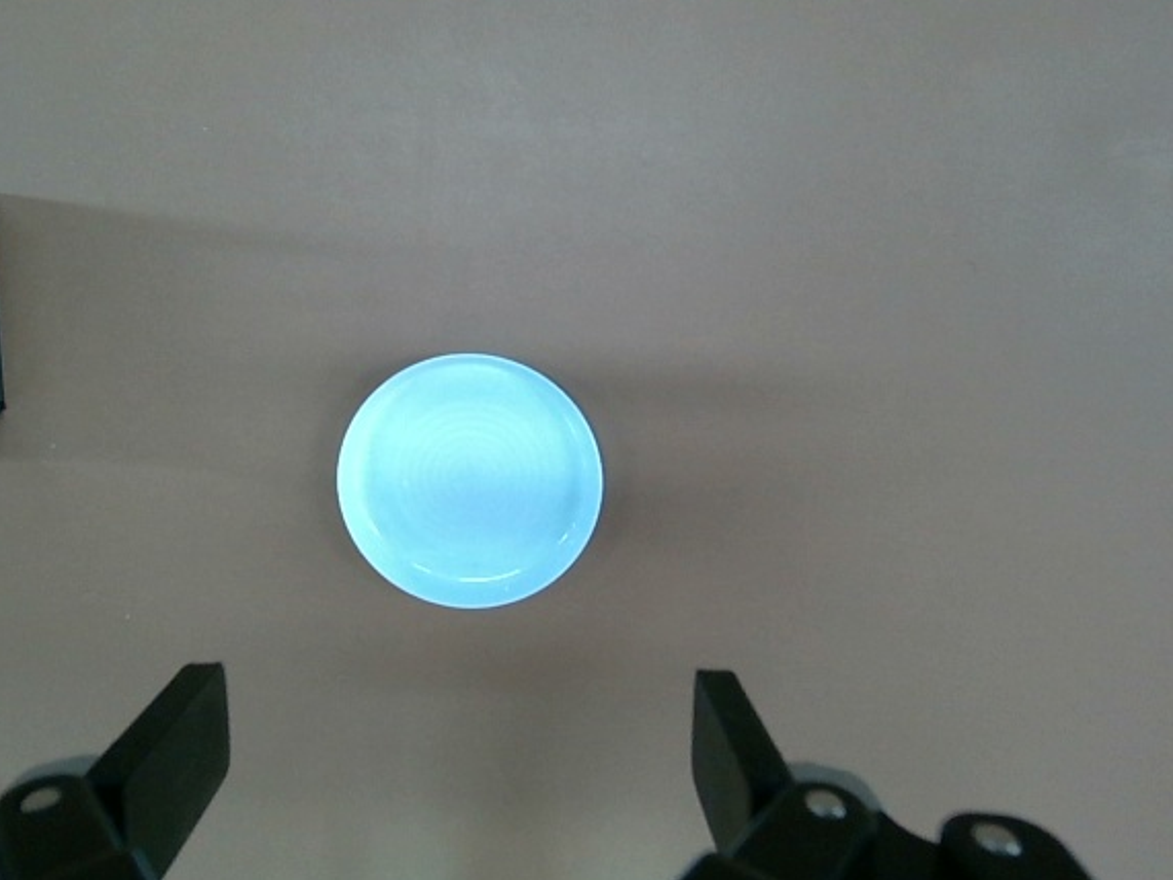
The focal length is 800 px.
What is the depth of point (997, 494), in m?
0.570
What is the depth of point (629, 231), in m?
0.539
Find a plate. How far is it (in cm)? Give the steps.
Pixel: (467, 463)
Opposite edges: (337, 481), (602, 481)
Apparent span = 602 - 337 = 265 px
Physical span ~ 18.8 cm
Depth = focal length * physical span / apparent span = 800 * 18.8 / 265 = 56.8 cm
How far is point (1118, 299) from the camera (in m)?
0.542
